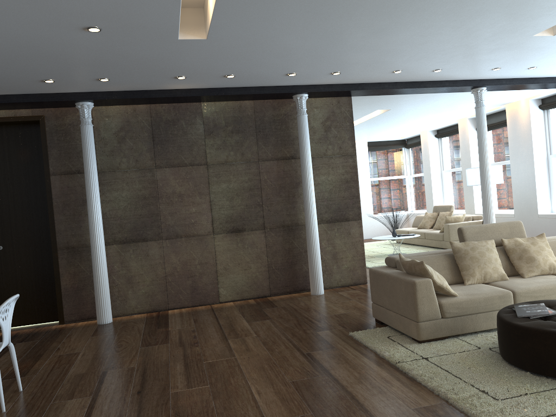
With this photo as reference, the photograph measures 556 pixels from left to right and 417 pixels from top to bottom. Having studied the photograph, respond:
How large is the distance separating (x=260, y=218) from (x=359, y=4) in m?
3.65

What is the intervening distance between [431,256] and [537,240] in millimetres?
1206

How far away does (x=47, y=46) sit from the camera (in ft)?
14.5

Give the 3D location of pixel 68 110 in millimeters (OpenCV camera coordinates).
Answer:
(-2826, -1320, 6484)

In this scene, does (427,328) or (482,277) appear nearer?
(427,328)

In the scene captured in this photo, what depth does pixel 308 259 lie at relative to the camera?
7.00m

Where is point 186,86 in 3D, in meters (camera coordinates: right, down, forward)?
(-1.19, -1.60, 6.28)

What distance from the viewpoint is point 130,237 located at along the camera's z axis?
6661mm

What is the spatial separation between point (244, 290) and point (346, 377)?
346 cm

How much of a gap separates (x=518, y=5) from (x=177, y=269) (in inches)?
202

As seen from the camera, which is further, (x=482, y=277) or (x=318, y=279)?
(x=318, y=279)

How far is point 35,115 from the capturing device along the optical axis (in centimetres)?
640

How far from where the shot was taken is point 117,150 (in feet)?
21.7

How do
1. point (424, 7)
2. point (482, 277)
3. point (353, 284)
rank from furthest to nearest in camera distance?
point (353, 284), point (482, 277), point (424, 7)

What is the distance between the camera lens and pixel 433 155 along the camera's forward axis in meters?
13.5

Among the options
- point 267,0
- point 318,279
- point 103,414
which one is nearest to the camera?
point 103,414

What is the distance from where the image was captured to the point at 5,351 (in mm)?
5360

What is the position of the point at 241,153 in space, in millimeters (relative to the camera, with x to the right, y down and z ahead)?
(-534, -795, 7013)

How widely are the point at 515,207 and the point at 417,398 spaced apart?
8388 mm

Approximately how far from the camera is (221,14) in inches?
159

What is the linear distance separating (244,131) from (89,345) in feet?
11.5

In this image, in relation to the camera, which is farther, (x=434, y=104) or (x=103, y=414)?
(x=434, y=104)

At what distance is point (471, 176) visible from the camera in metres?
9.78
